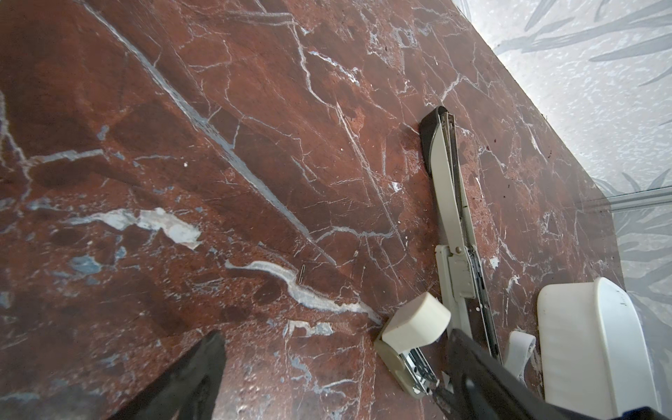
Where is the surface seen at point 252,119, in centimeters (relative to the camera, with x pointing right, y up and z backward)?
(-6.0, 6.0, -17.0)

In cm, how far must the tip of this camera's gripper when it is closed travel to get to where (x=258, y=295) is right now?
7.3

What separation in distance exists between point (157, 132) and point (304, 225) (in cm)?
10.4

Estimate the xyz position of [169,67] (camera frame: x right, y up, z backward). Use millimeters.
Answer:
(-105, 84, -149)

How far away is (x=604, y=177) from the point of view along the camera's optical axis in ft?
2.109

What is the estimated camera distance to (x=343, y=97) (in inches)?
8.65

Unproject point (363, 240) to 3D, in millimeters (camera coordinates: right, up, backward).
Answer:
(24, -25, -199)

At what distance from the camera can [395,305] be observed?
0.202 m

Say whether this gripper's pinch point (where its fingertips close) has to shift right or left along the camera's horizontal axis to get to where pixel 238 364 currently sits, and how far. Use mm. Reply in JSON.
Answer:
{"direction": "left", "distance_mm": 55}

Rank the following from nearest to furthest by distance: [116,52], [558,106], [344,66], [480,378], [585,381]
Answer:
[480,378] < [116,52] < [344,66] < [585,381] < [558,106]

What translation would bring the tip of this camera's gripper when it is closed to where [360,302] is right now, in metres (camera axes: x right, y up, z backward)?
(0.021, -0.018, -0.091)

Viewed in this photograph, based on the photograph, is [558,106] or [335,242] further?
[558,106]

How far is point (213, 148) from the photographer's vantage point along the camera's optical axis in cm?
15.3

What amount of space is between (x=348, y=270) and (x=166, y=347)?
119 millimetres

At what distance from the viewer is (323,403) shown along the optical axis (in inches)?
6.14

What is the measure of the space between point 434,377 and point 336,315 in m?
0.087

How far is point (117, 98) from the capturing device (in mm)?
132

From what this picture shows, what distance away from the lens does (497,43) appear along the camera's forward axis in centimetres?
45.0

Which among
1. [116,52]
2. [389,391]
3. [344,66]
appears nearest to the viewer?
[116,52]

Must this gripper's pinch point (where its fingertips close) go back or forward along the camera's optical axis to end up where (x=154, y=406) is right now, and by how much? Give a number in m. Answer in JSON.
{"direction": "back", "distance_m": 0.033}

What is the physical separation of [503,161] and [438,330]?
34.1cm

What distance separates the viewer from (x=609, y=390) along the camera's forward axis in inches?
9.25

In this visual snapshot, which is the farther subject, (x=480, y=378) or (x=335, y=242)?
(x=335, y=242)

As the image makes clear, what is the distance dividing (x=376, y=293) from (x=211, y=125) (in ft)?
0.556

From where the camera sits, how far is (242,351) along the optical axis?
13.9cm

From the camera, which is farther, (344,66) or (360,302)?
(344,66)

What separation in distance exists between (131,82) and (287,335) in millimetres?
171
